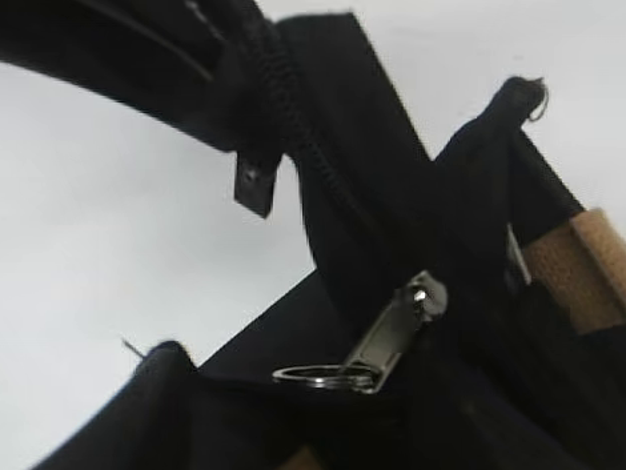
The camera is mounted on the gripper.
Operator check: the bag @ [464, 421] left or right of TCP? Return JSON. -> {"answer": "right"}
